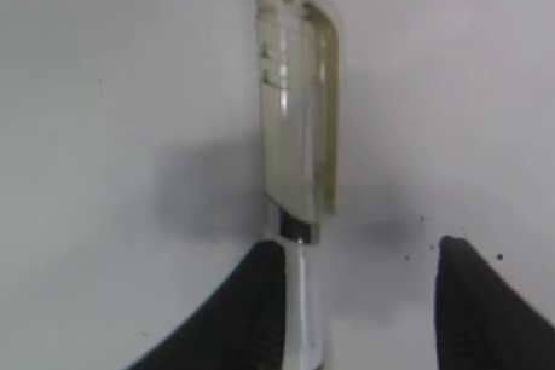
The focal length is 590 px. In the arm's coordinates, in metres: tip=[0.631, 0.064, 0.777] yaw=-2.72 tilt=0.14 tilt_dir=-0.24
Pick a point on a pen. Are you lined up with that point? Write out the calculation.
Pen: at (299, 159)
Spot straight below the gripper: (364, 255)
Offset right in the picture ≈ -0.013 m
Offset up in the picture ≈ 0.025 m
Picture right, in the arm's axes = (cos(yaw), sin(yaw)) = (cos(-2.72), sin(-2.72)) = (-0.912, -0.409)
Picture up, in the arm's axes = (-sin(yaw), cos(yaw)) = (0.409, -0.912)
Move = offset right · picture right + offset up · picture up = -0.013 · (-0.912, -0.409) + 0.025 · (0.409, -0.912) = (0.022, -0.017) m
New position = tip + move = (0.631, 0.064) + (0.022, -0.017) = (0.653, 0.047) m
Length of the move = √(0.022² + (-0.017)²) = 0.028 m
Lined up (within 0.02 m)? 0.028 ≥ 0.02, so no
